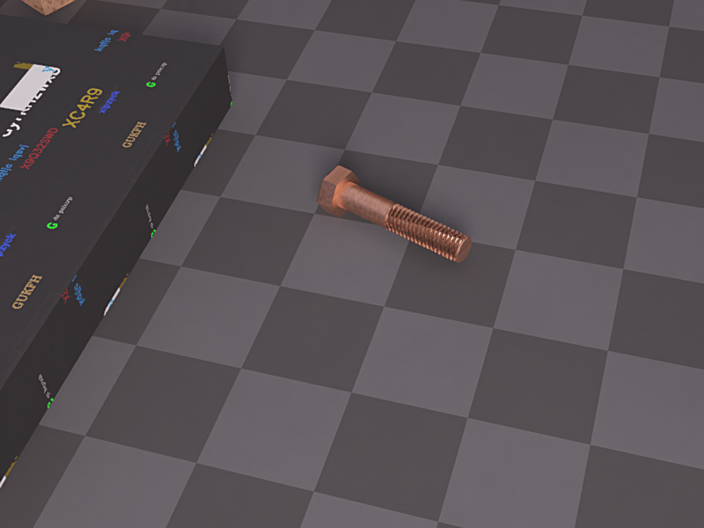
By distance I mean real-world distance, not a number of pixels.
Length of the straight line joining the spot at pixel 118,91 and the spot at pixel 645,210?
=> 0.157 m.
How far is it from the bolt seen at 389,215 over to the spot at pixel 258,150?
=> 0.057 m.
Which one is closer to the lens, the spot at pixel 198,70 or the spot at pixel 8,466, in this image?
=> The spot at pixel 8,466.
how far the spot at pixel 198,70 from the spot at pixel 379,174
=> 0.063 m.
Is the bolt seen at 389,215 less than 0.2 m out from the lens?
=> No.
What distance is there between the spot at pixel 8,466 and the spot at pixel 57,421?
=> 0.017 m.
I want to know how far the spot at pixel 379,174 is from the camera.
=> 0.326 m.
